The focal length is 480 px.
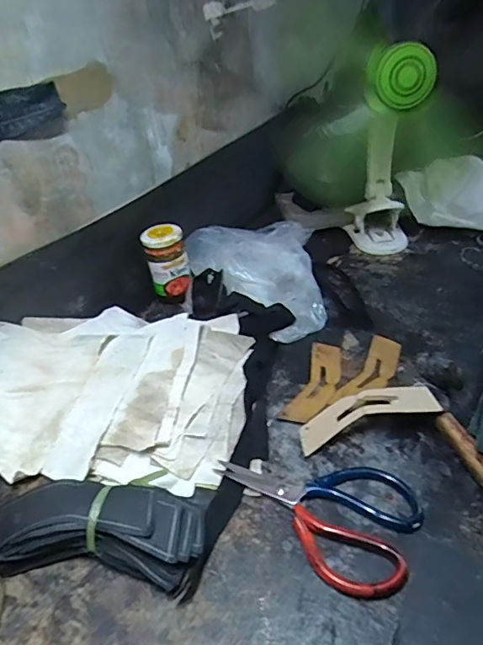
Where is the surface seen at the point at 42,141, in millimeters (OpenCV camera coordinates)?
(-239, -218, 574)

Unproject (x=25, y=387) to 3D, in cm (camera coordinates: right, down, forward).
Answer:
(-26.2, 7.9, 58.0)

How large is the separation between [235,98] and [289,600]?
76.6 cm

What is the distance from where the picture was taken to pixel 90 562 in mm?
428

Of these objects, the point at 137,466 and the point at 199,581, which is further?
the point at 137,466

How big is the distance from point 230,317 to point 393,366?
22.1 cm

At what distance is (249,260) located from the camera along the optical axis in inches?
29.61

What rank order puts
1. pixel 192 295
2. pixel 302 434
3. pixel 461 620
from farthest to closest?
1. pixel 192 295
2. pixel 302 434
3. pixel 461 620

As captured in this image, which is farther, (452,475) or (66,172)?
(66,172)

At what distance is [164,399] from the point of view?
21.58 inches

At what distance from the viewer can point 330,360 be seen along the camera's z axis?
603 mm

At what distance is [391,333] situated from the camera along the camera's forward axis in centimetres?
63.7

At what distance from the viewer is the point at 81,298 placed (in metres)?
0.677

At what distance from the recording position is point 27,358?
0.606 m

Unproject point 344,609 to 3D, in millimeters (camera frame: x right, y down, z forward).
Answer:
(81, 226, 377)

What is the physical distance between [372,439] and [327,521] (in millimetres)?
108

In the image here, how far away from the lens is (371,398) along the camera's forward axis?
1.669ft

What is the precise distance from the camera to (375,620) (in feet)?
1.208

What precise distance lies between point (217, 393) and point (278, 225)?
0.371 meters

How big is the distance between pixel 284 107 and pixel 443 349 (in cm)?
59.9

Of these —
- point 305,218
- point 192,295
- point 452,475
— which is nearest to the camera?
point 452,475

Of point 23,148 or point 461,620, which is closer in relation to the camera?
point 461,620

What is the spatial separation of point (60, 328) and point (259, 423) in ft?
1.024
